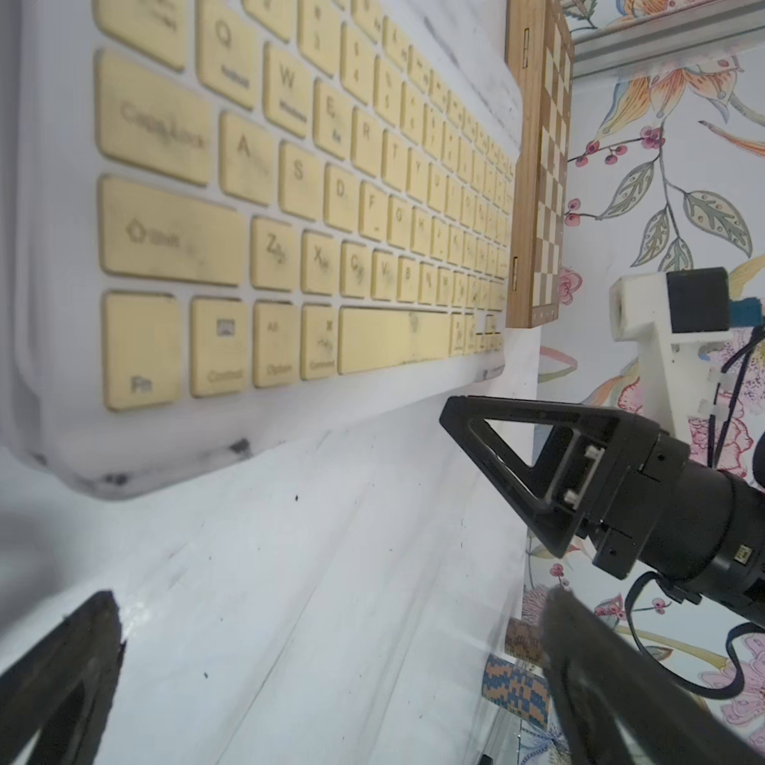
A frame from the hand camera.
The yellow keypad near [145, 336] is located 3 inches from the end effector's fingertips.
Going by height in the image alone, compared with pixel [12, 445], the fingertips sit lower.
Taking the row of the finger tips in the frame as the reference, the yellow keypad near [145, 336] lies above it.
